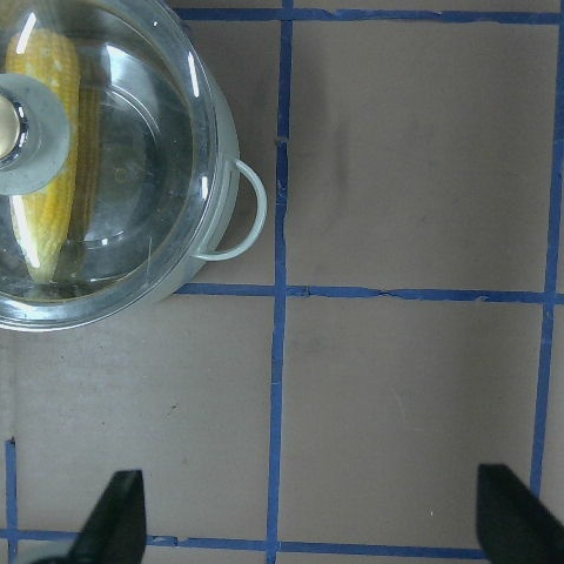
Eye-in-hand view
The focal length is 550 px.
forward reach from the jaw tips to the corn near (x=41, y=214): 25.3 centimetres
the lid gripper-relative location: left 13.6 centimetres, up 10.8 centimetres and forward 17.1 centimetres
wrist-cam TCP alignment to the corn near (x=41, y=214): left 17.9 centimetres and up 8.0 centimetres
